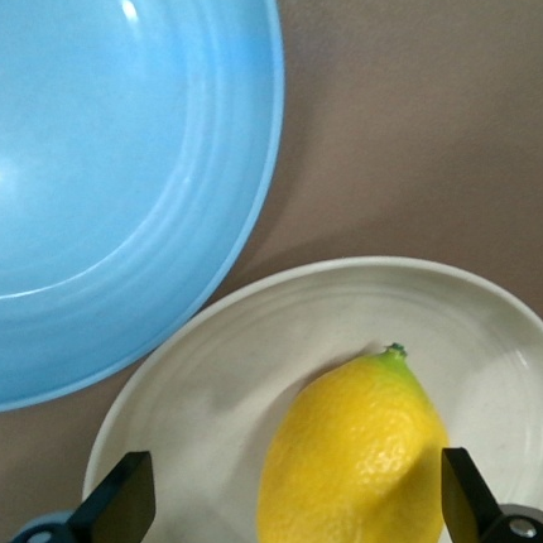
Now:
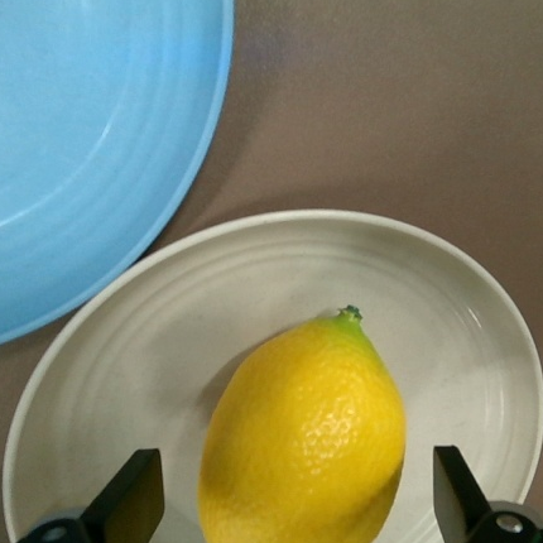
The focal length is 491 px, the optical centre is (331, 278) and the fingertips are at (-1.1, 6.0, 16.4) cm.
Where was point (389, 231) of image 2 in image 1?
[431, 272]
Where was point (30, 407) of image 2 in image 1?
[106, 443]
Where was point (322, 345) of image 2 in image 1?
[372, 385]
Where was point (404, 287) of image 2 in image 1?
[445, 319]
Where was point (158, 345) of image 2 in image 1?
[215, 380]
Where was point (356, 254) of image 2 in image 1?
[399, 291]
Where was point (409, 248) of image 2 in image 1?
[451, 285]
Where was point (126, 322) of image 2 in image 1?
[187, 361]
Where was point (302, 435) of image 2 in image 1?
[356, 473]
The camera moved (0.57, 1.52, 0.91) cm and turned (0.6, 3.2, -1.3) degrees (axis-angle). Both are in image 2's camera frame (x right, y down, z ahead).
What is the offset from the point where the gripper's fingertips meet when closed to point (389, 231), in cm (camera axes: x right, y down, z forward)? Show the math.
Match in image 1: (431, 272)
Lens distortion: small
With the camera's turn undone = (431, 272) rotated by (-0.6, -3.2, 1.3) degrees = (403, 279)
Parallax in y = 279 - 231 = 48 px
Pixels from centre = 279 - 278 = 1 px
Depth = (focal length * move down - pixels from centre * move ahead) / parallax = (491 * 1.52 - 1 * 0.91) / 48 = (746.32 - 0.91) / 48 = 745.41 / 48 = 15.5 cm
Right of the camera = (x - centre x) * depth / focal length = (389 - 331) * 15.5 / 491 = 1.8 cm
Down from the camera = (y - centre y) * depth / focal length = (231 - 278) * 15.5 / 491 = -1.5 cm
Offset = (right, down, depth) - fingertips = (1.8, -1.5, 15.5) - (-1.1, 6.0, 16.4) = (2.9, -7.5, -0.9) cm
Between the fingers? no
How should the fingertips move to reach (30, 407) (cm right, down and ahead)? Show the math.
Match in image 1: (106, 443)
Lens distortion: small
With the camera's turn undone = (106, 443) rotated by (-0.6, -3.2, 1.3) degrees = (67, 448)
Parallax in y = 448 - 407 = 41 px
Pixels from centre = 448 - 278 = 170 px
Depth = (focal length * move down - pixels from centre * move ahead) / parallax = (491 * 1.52 - 170 * 0.91) / 41 = (746.32 - 154.7) / 41 = 591.62 / 41 = 14.4 cm
Right of the camera = (x - centre x) * depth / focal length = (30 - 331) * 14.4 / 491 = -8.8 cm
Down from the camera = (y - centre y) * depth / focal length = (407 - 278) * 14.4 / 491 = 3.8 cm
Offset = (right, down, depth) - fingertips = (-8.8, 3.8, 14.4) - (-1.1, 6.0, 16.4) = (-7.7, -2.2, -2.0) cm
Between the fingers? no
